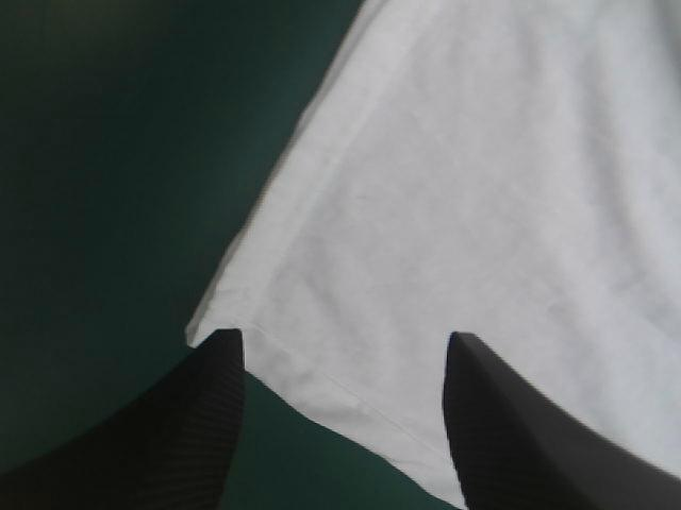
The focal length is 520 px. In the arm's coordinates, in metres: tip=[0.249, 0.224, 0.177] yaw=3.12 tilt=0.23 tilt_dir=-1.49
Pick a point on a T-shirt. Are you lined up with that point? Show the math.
T-shirt: at (479, 190)
Going straight down, the gripper lands at: (347, 277)
Offset right in the picture: about 0.050 m
Offset up in the picture: about 0.037 m
Picture right, in the arm's axes = (cos(yaw), sin(yaw)) = (cos(3.12), sin(3.12)) = (-1.000, 0.022)
Picture up, in the arm's axes = (-sin(yaw), cos(yaw)) = (-0.022, -1.000)
Move = offset right * picture right + offset up * picture up = 0.050 * (-1.000, 0.022) + 0.037 * (-0.022, -1.000) = (-0.051, -0.036) m
Target = tip + move = (0.249, 0.224) + (-0.051, -0.036) = (0.198, 0.188) m
Length of the move = sqrt((-0.051)^2 + (-0.036)^2) = 0.062 m
Lined up (within 0.02 m)? 0.062 >= 0.02, so no
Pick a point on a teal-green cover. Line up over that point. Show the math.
Teal-green cover: at (106, 160)
Going straight down, the gripper lands at: (347, 277)
Offset right in the picture: about -0.098 m
Offset up in the picture: about 0.046 m
Picture right, in the arm's axes = (cos(yaw), sin(yaw)) = (cos(3.12), sin(3.12)) = (-1.000, 0.022)
Picture up, in the arm's axes = (-sin(yaw), cos(yaw)) = (-0.022, -1.000)
Move = offset right * picture right + offset up * picture up = -0.098 * (-1.000, 0.022) + 0.046 * (-0.022, -1.000) = (0.097, -0.048) m
Target = tip + move = (0.249, 0.224) + (0.097, -0.048) = (0.346, 0.176) m
Length of the move = sqrt(0.097^2 + (-0.048)^2) = 0.108 m
Lined up already (within 0.02 m)? 0.108 >= 0.02, so no
